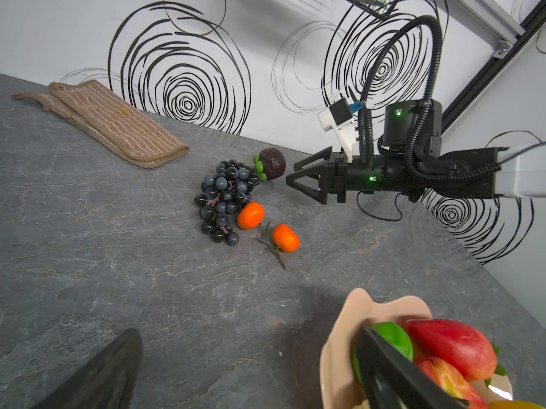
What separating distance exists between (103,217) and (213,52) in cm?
40.9

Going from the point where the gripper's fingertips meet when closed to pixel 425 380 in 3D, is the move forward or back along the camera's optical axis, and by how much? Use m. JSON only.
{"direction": "back", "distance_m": 0.023}

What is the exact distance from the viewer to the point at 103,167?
31.4 cm

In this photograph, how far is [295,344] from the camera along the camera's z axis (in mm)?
262

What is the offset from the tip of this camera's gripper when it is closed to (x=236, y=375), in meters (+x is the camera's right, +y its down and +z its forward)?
(-0.025, 0.101, 0.121)

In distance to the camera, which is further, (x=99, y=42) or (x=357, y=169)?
(x=99, y=42)

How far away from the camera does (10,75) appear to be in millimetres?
394

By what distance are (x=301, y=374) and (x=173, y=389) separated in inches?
5.13

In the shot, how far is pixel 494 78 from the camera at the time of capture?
718 mm

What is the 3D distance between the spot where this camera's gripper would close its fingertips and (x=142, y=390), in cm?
15.6

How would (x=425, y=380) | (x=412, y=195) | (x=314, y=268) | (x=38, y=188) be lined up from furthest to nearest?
(x=412, y=195)
(x=314, y=268)
(x=38, y=188)
(x=425, y=380)

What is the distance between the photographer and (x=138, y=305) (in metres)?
0.215

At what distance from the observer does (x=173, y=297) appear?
23.6 centimetres

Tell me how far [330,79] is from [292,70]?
0.111 meters

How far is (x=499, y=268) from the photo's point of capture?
0.655 m

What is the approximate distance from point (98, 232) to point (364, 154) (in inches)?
14.70

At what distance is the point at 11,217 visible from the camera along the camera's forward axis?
0.706ft

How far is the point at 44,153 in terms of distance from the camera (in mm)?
286

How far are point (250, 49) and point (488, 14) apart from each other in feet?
1.852

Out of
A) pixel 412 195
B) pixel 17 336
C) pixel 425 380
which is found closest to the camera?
pixel 425 380

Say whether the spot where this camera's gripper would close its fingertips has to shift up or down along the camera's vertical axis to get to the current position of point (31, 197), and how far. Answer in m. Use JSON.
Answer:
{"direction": "up", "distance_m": 0.060}

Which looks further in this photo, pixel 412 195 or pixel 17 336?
pixel 412 195

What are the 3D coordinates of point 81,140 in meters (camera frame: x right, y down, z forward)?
(-0.302, -0.094, 0.332)

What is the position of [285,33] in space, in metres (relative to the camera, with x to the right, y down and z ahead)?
(0.025, -0.354, 0.518)

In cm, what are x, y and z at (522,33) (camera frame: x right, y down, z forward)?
(62.7, -40.6, 65.6)

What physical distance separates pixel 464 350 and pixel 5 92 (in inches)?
27.67
